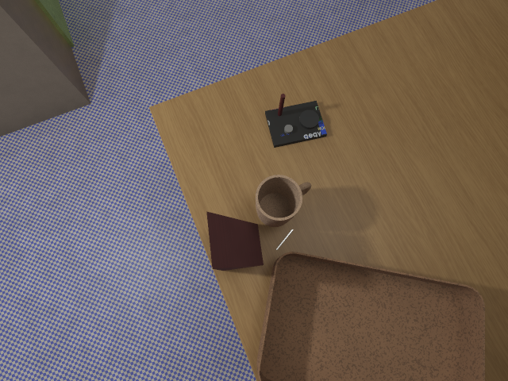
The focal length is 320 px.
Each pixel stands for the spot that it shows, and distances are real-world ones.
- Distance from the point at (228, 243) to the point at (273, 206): 14.7 centimeters
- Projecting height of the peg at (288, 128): 0.7 centimeters
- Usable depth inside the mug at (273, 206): 8.4 centimeters
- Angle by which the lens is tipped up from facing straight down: 15 degrees
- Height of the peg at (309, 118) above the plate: 0.7 centimeters
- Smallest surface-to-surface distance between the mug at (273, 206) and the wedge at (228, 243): 0.8 centimeters
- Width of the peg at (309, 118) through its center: 3.6 centimeters
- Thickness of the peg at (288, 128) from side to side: 1.6 centimeters
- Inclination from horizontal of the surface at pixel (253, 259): 67 degrees
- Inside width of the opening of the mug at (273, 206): 6.3 centimeters
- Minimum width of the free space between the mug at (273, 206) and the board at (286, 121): 8.4 centimeters
